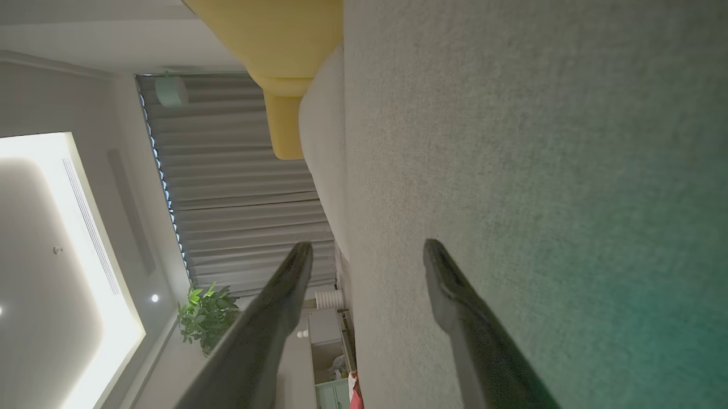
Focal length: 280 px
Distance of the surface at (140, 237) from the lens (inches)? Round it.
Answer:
Around 131 inches
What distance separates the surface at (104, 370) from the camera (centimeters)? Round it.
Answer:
Around 258 centimeters
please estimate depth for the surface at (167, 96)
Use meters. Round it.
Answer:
Around 2.72 meters
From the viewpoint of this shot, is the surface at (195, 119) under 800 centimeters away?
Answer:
Yes
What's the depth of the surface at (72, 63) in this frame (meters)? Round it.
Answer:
Around 2.21 meters
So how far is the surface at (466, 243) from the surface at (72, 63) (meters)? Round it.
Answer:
Around 3.56 meters
